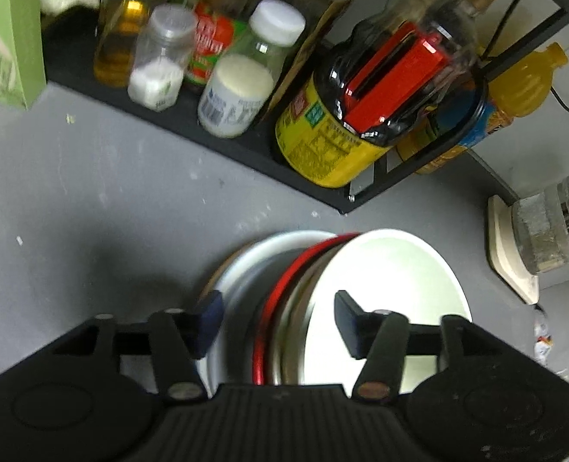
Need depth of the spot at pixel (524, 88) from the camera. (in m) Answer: 0.266
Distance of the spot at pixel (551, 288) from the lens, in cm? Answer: 91.0
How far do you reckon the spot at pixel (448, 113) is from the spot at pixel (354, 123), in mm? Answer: 204
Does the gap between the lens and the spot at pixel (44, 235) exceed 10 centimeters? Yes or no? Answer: yes
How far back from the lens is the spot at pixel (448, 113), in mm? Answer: 349
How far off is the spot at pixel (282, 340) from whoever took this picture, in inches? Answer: 5.6
